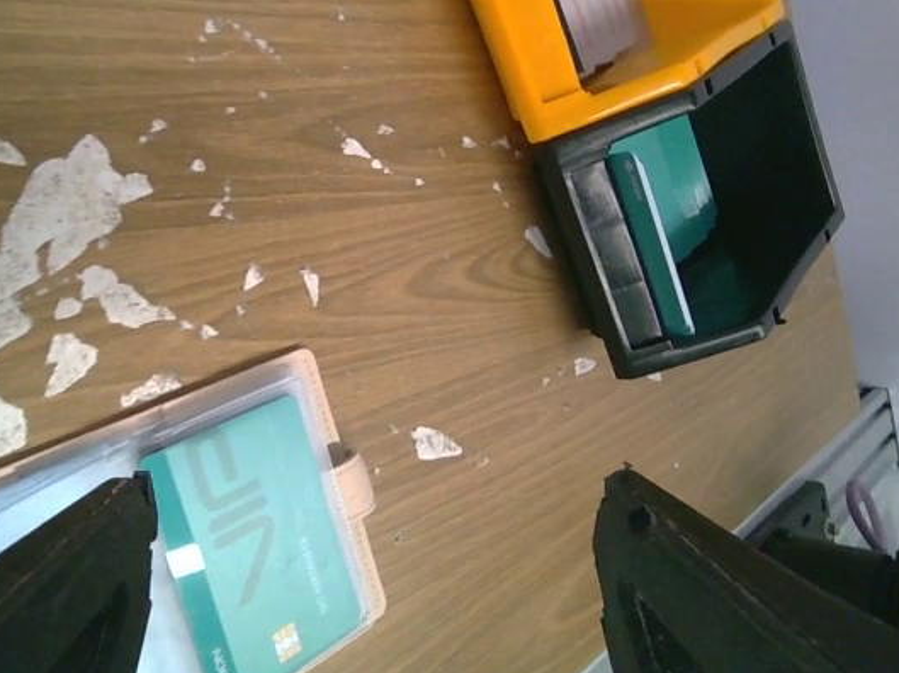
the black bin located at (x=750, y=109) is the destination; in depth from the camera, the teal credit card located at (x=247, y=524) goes farther
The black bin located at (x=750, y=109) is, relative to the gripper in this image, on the right.
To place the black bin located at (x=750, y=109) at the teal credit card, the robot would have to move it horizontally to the left in the image.
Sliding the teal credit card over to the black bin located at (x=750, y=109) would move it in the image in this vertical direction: up.
